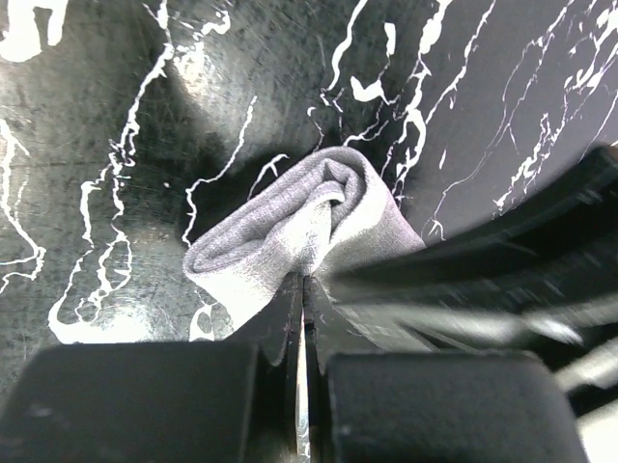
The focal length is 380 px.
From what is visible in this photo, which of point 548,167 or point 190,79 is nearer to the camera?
point 190,79

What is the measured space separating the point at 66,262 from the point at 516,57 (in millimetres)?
212

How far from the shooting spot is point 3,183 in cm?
11.2

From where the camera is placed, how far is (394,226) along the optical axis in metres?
0.167

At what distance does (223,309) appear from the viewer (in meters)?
0.177

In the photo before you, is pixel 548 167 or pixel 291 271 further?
pixel 548 167

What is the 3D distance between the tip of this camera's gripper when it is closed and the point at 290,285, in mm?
22

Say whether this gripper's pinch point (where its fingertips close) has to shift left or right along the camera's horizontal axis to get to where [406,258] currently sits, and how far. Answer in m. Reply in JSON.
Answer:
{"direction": "right", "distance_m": 0.041}

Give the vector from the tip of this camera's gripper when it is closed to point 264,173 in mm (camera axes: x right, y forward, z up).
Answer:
(-16, 0, 44)

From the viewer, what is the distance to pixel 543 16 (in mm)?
171

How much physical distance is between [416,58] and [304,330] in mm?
122

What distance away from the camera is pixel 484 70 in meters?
0.172

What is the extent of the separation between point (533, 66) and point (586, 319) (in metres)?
0.137

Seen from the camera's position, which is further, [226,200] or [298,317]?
[226,200]

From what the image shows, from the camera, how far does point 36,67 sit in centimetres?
10.2

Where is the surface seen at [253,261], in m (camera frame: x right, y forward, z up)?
(-0.022, 0.144, -0.010)

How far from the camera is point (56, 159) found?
0.115 meters

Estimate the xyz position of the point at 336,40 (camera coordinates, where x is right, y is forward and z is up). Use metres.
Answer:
(0.009, 0.135, 0.070)

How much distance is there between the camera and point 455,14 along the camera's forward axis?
15.1cm

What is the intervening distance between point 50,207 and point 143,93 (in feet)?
0.159

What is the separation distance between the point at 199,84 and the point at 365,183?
7.2 centimetres

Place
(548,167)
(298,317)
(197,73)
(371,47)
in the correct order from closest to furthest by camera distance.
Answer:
(298,317), (197,73), (371,47), (548,167)

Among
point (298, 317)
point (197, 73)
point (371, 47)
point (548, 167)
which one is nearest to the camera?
point (298, 317)

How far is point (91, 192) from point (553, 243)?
158mm

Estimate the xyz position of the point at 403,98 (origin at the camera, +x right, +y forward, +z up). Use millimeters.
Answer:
(40, 160, 58)

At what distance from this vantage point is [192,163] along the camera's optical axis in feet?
0.442

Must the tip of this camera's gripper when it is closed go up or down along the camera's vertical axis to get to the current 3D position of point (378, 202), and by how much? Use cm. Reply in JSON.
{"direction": "up", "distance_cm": 3.3}
